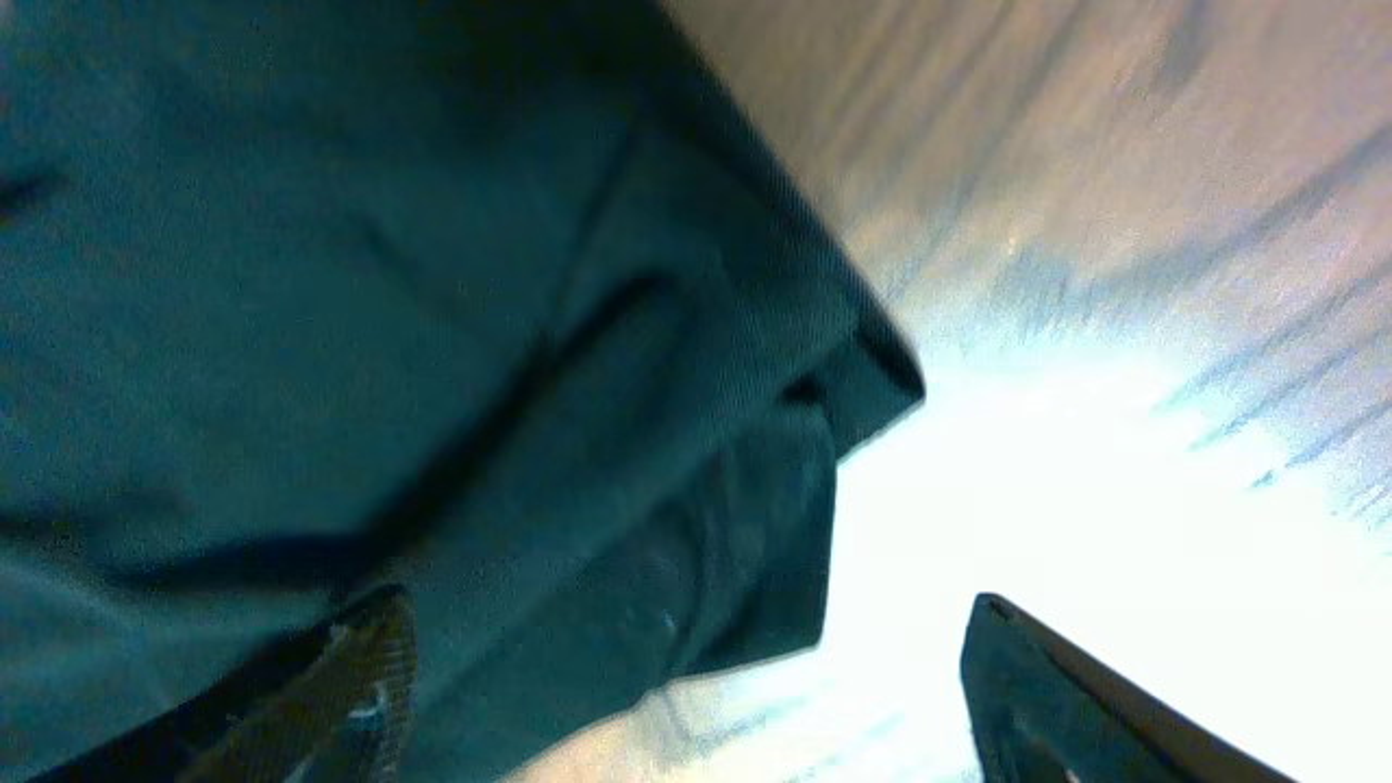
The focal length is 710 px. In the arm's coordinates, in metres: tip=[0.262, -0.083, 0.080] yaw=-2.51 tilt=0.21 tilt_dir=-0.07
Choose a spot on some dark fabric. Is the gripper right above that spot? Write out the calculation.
Dark fabric: pixel (446, 336)
Going straight down, the gripper lands at: (748, 421)
Offset right in the image ≈ -0.083 m
Offset up in the image ≈ 0.019 m
Image right, in the arm's axes = (cos(yaw), sin(yaw)) = (cos(-2.51), sin(-2.51)) = (-0.807, -0.590)
Image up, in the arm's axes = (-sin(yaw), cos(yaw)) = (0.590, -0.807)
Move = offset right × image right + offset up × image up = -0.083 × (-0.807, -0.590) + 0.019 × (0.590, -0.807) = (0.078, 0.034) m
New position = tip + move = (0.262, -0.083) + (0.078, 0.034) = (0.340, -0.049) m
Length of the move = √(0.078² + 0.034²) = 0.085 m
Lined up (within 0.02 m)? 0.085 ≥ 0.02, so no
